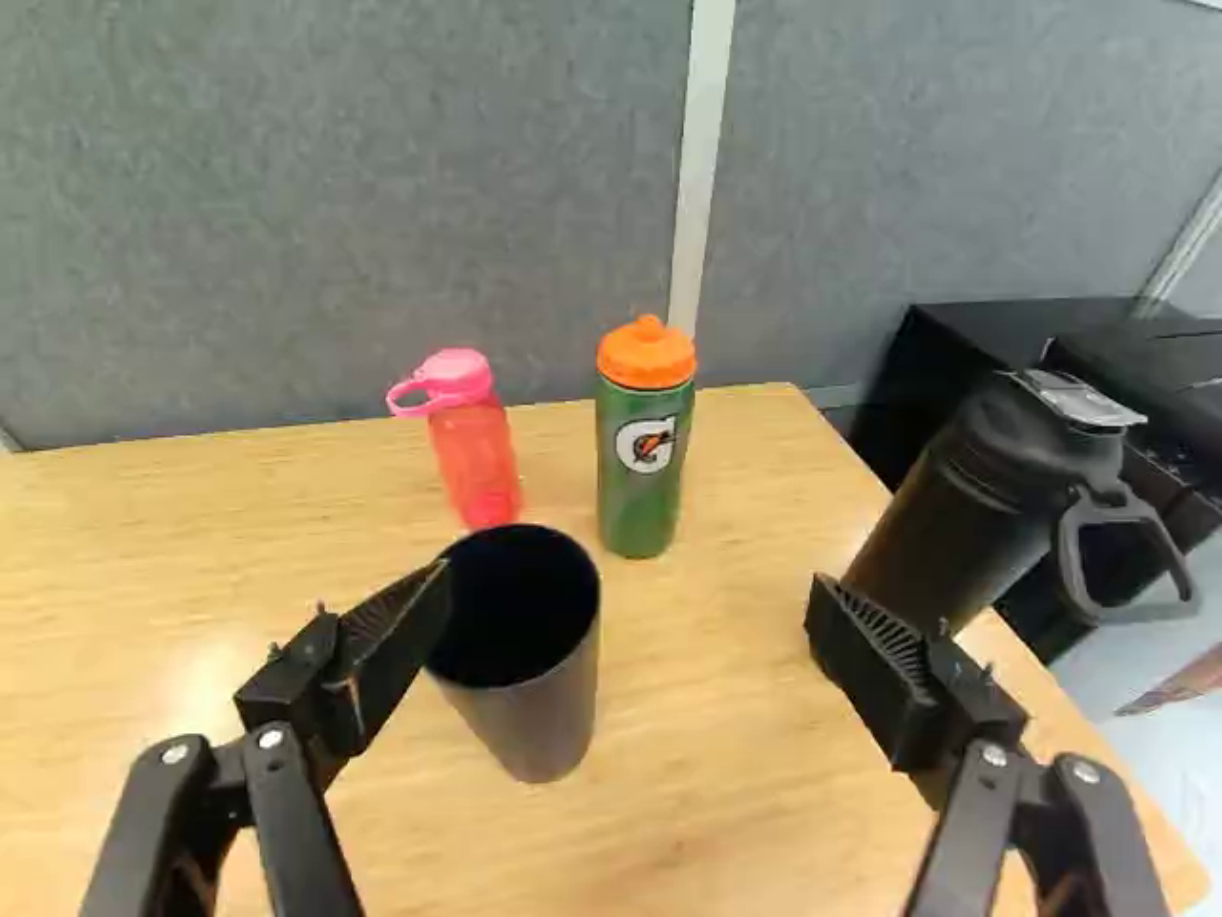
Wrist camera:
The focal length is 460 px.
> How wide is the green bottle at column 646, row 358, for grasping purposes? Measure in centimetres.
Roughly 7.0cm.
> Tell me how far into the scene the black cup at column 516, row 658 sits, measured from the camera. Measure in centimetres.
Roughly 30.4cm.
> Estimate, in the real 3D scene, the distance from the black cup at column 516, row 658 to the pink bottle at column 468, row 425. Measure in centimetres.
Roughly 18.6cm.
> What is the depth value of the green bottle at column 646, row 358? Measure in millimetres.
Roughly 307mm.
